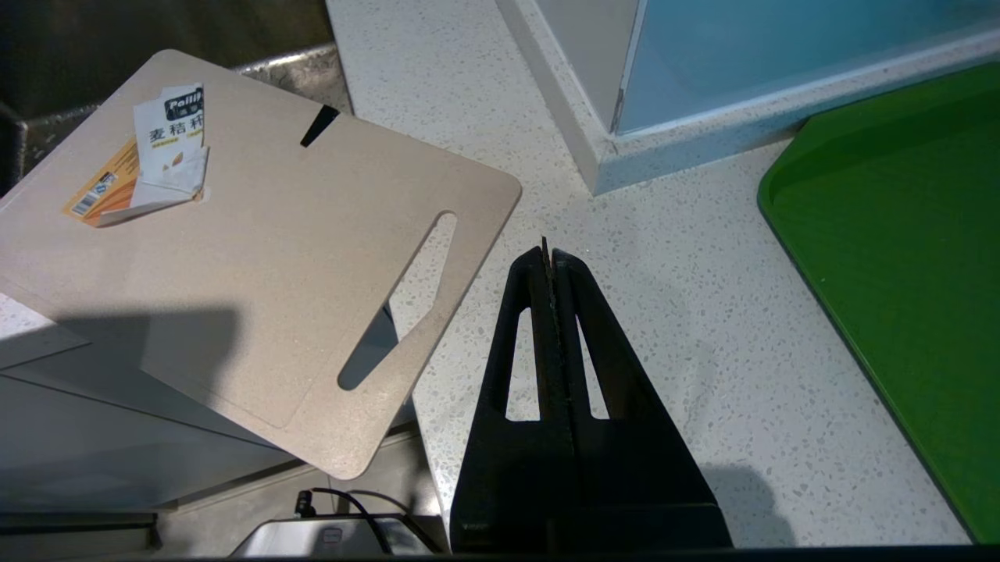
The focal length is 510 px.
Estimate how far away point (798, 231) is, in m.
0.362
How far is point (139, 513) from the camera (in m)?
1.018
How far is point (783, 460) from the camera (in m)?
0.292
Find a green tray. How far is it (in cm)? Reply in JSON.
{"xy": [880, 193], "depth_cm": 37.4}
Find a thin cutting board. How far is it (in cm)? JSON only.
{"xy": [230, 287], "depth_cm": 36.0}
